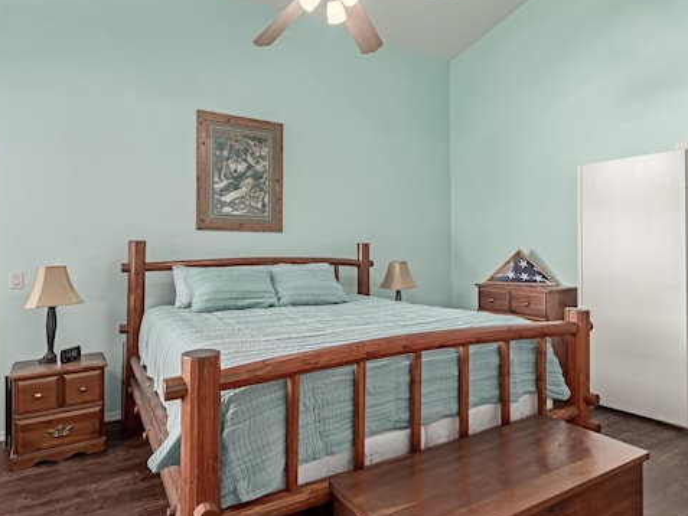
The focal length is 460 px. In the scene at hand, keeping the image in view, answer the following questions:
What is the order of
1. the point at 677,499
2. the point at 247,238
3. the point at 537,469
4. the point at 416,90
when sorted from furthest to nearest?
the point at 416,90, the point at 247,238, the point at 677,499, the point at 537,469

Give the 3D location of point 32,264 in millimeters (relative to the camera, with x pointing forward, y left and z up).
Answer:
(3016, 2086, -42)

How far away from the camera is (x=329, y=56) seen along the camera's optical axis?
4.27 meters

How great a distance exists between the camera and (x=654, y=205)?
3.34 metres

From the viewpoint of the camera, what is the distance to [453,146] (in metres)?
5.14

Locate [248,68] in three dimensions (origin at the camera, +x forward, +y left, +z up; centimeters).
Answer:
(383, 80, 160)

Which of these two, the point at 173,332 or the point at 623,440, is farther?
the point at 623,440

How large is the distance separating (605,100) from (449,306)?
247cm

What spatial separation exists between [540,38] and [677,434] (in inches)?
134

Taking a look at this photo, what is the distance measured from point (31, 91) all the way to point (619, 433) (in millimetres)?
4569

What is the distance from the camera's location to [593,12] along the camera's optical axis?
3.84 m

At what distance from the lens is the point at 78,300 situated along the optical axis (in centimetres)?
279

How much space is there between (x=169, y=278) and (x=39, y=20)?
1949 millimetres

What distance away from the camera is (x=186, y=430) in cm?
135

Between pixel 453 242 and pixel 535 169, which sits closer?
pixel 535 169

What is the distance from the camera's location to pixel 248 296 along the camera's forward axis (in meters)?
3.21

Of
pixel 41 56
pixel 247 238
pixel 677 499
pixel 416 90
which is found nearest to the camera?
pixel 677 499

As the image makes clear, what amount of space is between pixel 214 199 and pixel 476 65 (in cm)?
312

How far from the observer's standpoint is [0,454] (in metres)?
2.72

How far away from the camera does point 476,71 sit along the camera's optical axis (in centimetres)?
485

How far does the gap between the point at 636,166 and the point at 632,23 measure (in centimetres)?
115

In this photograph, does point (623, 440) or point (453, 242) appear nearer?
point (623, 440)

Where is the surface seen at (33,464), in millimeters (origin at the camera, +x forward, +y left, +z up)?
(2562, 1757, -1170)
